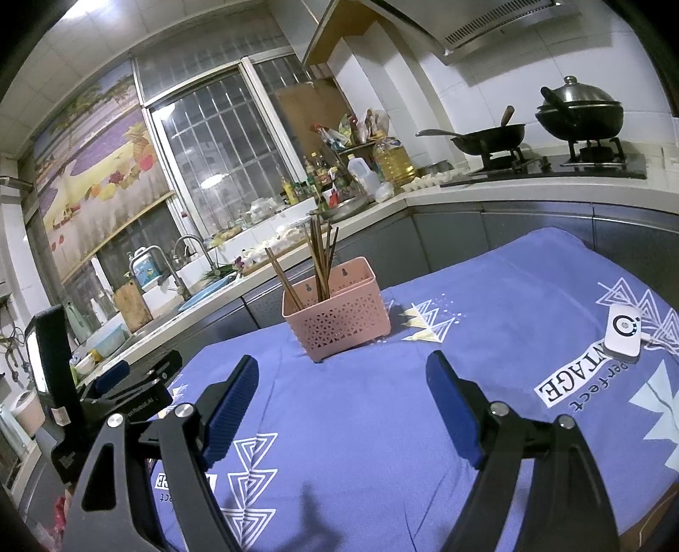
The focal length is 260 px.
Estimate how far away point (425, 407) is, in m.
0.278
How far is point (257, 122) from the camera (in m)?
1.411
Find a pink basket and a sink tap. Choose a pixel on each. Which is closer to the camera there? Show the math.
Pink basket: at (354, 317), depth ~ 42.2 cm
Sink tap: at (182, 290), depth ~ 110.9 cm
Depths: 42.2 < 110.9
Closer to the camera: pink basket
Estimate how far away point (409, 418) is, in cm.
27.5
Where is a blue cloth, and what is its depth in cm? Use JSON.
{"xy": [343, 457], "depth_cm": 26.1}
